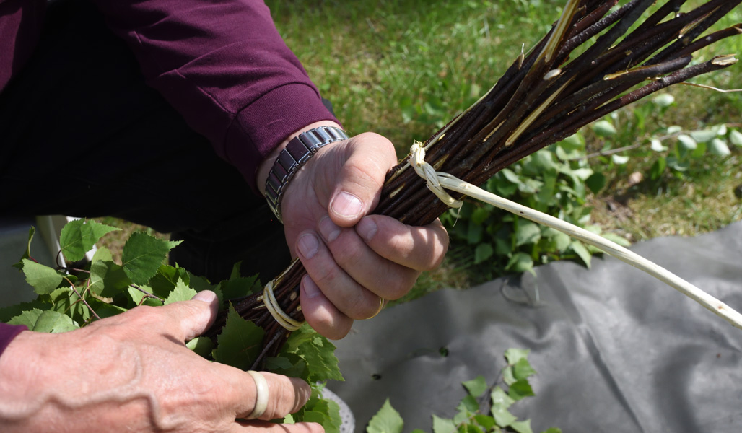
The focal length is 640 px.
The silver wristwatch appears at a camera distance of 16.0 inches.
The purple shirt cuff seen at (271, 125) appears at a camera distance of 16.2 inches.
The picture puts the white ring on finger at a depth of 12.5 inches.
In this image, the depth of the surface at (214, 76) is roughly 16.2 inches.
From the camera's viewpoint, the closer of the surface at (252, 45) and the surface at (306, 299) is the surface at (306, 299).
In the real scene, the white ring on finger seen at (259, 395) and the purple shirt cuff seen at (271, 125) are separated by 6.9 inches, point to point.
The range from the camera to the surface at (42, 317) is 13.0 inches.
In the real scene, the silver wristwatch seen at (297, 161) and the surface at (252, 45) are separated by 3.3 inches, point to point.
